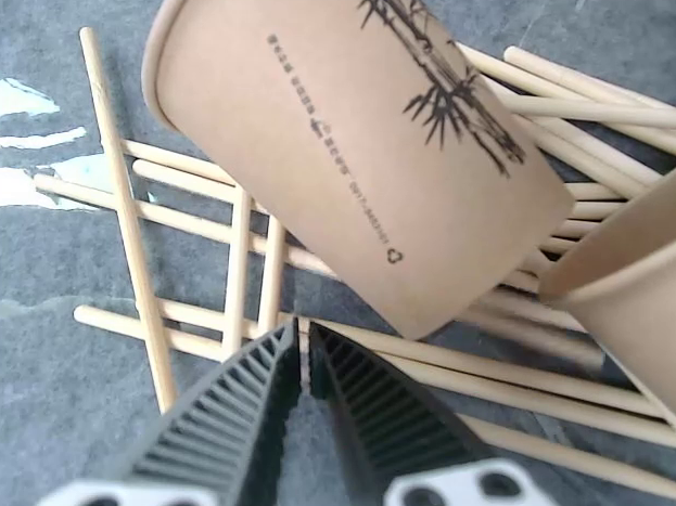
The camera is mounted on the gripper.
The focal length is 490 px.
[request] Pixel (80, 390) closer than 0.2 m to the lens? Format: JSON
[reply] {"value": true}
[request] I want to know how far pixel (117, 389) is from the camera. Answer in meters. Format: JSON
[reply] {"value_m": 0.144}
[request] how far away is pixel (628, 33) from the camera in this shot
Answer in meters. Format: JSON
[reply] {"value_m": 0.142}
